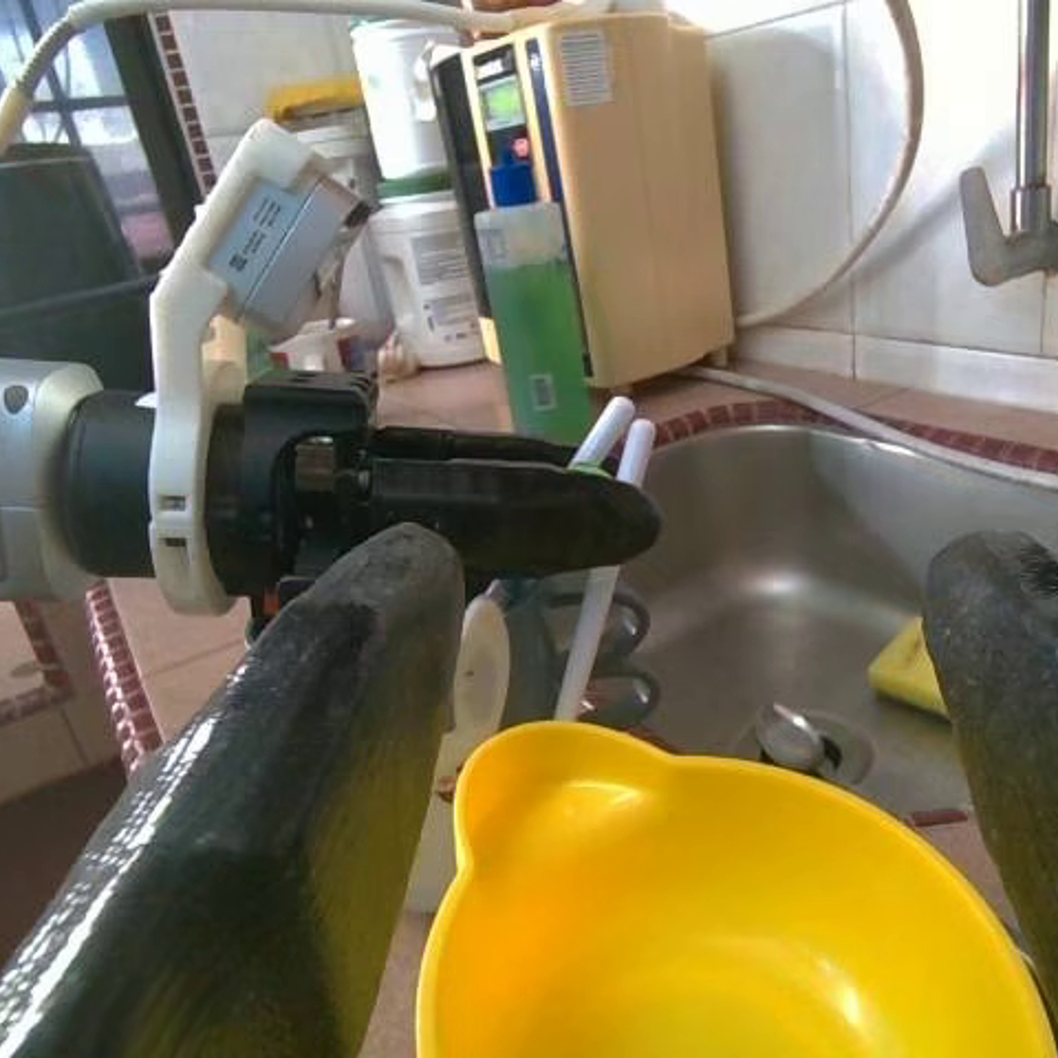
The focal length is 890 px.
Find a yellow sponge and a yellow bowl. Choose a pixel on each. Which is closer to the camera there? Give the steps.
Yellow sponge: at (900, 673), depth ≈ 57.7 cm
Yellow bowl: at (649, 902), depth ≈ 20.1 cm
Compare the depths: 20.1 < 57.7
Closer: yellow bowl
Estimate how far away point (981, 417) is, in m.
0.604
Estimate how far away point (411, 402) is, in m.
0.849
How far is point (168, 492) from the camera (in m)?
0.193
